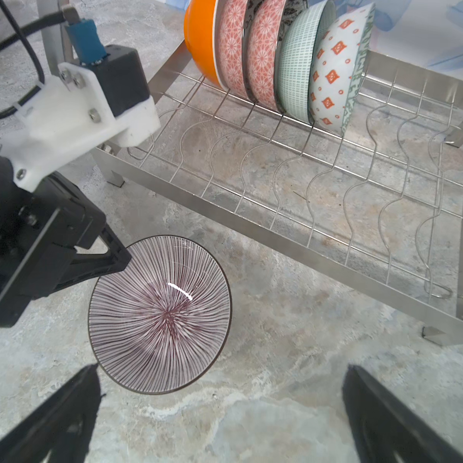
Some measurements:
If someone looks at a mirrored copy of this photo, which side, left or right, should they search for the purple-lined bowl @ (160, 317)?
Right
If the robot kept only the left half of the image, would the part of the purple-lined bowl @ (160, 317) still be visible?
Yes
